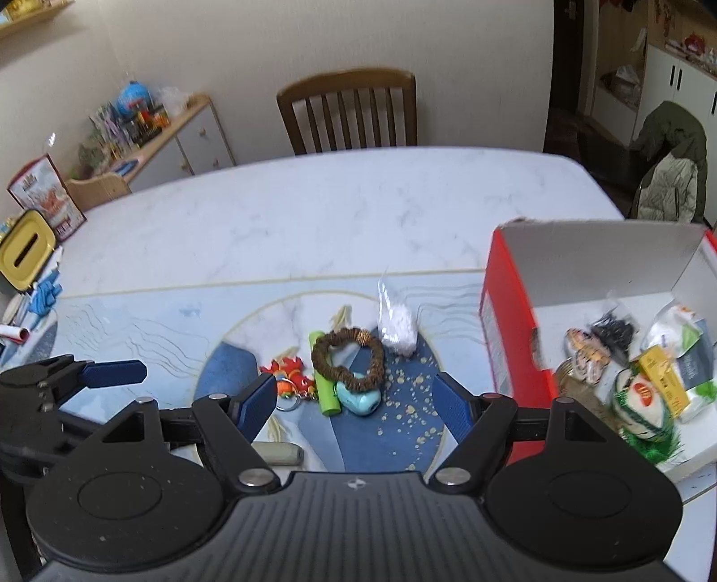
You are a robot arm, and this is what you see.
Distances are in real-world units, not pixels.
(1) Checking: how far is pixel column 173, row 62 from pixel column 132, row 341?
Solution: approx. 114.5 centimeters
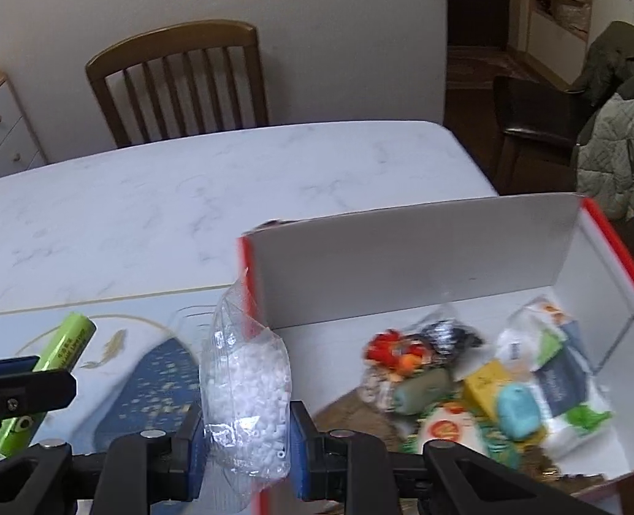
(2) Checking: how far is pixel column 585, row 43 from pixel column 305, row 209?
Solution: approx. 244.3 centimeters
